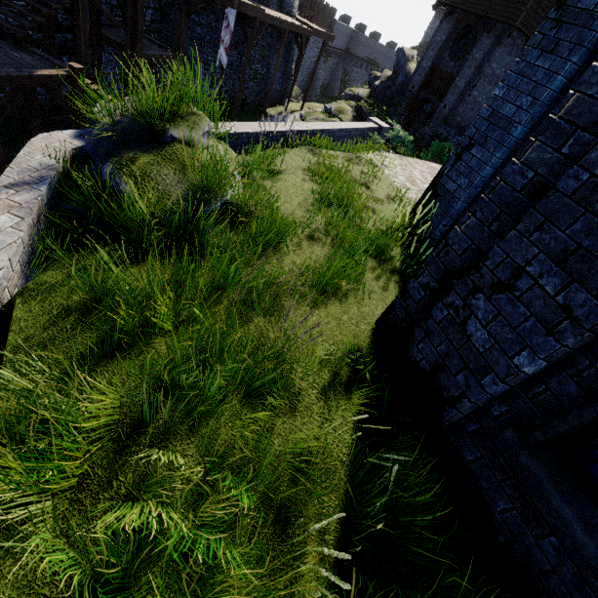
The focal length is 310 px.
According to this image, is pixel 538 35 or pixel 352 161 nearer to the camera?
pixel 538 35

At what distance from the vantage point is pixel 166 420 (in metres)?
2.59

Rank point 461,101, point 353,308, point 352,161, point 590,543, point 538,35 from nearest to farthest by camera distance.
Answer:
point 590,543
point 353,308
point 538,35
point 352,161
point 461,101

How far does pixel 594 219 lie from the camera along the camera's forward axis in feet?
6.97

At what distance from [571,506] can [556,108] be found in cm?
312

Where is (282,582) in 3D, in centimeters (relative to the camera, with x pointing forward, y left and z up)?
(215, 11, -195)

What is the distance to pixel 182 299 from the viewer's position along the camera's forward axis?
3.51m

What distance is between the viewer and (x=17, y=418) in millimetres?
2186

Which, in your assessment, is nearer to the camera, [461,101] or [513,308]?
[513,308]

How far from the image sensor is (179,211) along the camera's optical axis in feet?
13.0

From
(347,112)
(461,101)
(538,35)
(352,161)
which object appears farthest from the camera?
(347,112)

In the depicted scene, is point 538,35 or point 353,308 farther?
point 538,35

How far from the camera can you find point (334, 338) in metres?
3.97

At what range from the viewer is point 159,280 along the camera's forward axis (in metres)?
3.07

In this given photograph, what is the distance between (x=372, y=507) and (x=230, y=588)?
113 centimetres

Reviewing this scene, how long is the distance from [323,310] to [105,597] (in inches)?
128

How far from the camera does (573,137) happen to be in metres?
2.39

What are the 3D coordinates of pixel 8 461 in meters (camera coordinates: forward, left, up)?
(2.06, 1.89, -1.06)

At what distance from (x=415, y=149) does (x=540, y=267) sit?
2075cm

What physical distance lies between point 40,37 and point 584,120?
19660 mm

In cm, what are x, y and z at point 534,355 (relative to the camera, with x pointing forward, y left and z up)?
(244, -186, -45)

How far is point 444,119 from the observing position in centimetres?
2018

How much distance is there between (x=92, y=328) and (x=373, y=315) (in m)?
3.40
